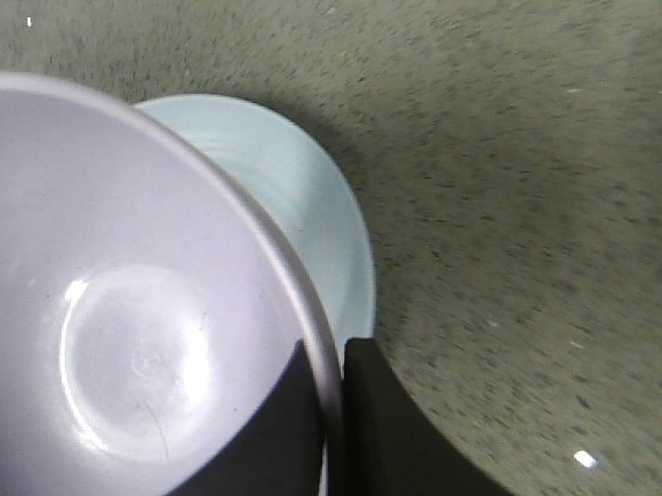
range to the spot at (331, 87) ... 32 cm
depth reading for the spot at (394, 86) ... 31 cm
camera proximity the spot at (204, 360) vs the spot at (186, 487) ... the spot at (186, 487)
estimated depth of the spot at (570, 196) ... 26 cm
